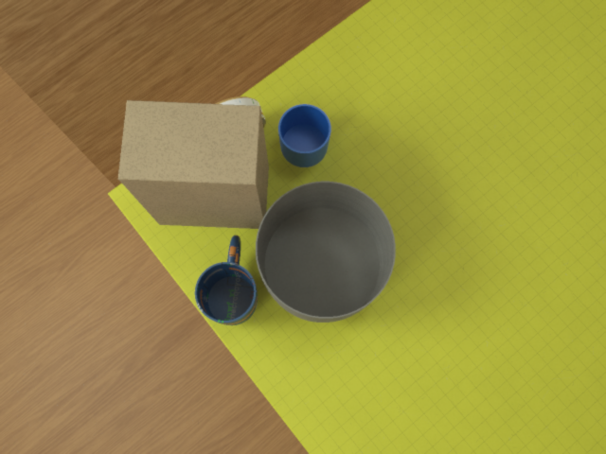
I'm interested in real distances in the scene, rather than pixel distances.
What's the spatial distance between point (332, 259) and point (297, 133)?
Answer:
18.4 cm
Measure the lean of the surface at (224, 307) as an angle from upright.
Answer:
90°
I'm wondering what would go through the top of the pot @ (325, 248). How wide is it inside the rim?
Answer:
15.9 cm
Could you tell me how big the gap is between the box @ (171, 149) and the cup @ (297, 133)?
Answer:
2.4 cm
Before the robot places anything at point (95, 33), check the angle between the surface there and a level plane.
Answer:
90°
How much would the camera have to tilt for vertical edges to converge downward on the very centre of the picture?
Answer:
13°
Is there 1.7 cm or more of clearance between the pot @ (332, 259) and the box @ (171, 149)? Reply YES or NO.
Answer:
NO
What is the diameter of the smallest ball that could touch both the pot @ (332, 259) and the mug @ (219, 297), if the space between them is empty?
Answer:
1.0 cm
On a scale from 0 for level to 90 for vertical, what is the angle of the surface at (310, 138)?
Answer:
0°
